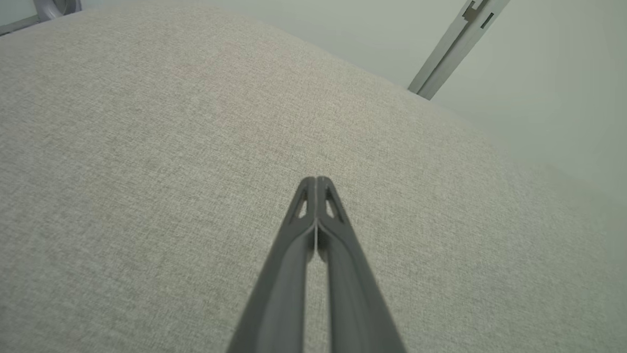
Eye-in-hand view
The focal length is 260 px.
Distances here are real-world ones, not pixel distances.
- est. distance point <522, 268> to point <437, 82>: 58.1cm
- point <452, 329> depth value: 16.9cm
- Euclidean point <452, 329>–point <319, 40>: 67.0cm
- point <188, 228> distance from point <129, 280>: 3.7cm
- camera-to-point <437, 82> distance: 67.3cm
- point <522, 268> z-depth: 22.1cm
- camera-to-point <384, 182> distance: 22.8cm
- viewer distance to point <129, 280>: 12.5cm
